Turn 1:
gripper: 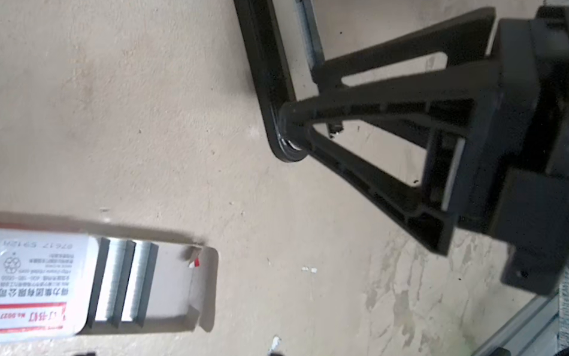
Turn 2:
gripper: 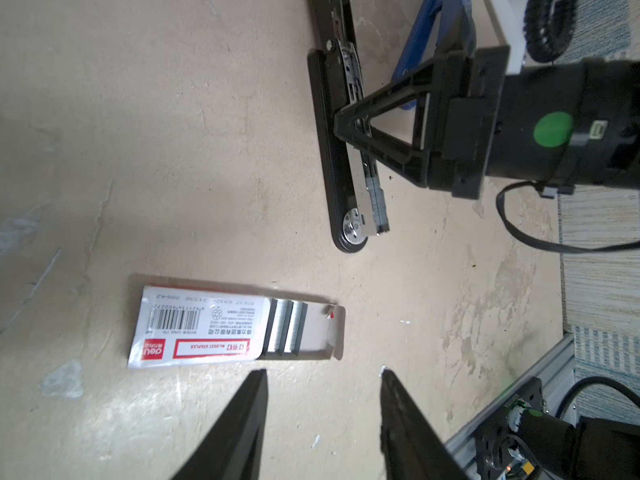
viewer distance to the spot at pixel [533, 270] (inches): 18.0
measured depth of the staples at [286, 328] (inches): 7.7
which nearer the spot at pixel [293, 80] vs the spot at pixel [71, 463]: spot at pixel [71, 463]
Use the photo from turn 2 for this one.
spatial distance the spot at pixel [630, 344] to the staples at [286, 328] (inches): 27.6
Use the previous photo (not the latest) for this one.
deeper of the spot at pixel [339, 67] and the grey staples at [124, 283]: spot at pixel [339, 67]
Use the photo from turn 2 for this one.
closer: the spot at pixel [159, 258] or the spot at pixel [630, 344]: spot at pixel [159, 258]
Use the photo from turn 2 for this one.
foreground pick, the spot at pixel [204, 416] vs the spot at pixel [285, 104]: spot at pixel [204, 416]
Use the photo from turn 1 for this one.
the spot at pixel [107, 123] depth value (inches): 6.5
